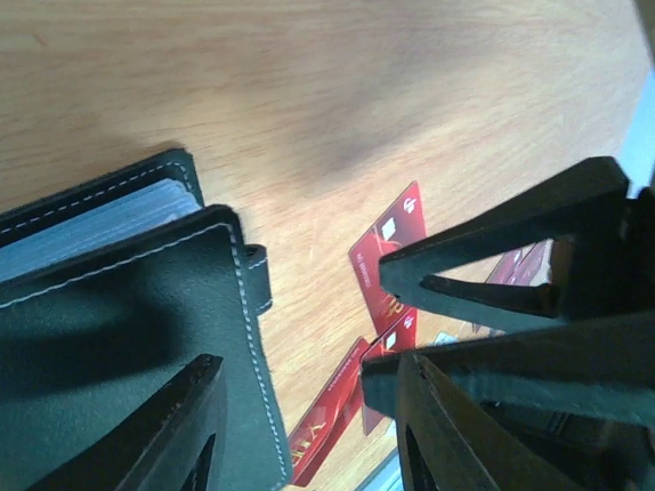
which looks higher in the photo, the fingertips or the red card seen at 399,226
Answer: The red card seen at 399,226.
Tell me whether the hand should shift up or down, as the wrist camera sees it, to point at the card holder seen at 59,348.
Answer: Up.
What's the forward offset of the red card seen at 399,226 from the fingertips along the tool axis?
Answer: ~13.0 centimetres.
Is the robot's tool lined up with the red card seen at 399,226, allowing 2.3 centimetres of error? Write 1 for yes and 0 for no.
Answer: 0
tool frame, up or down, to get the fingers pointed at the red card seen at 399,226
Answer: Down.
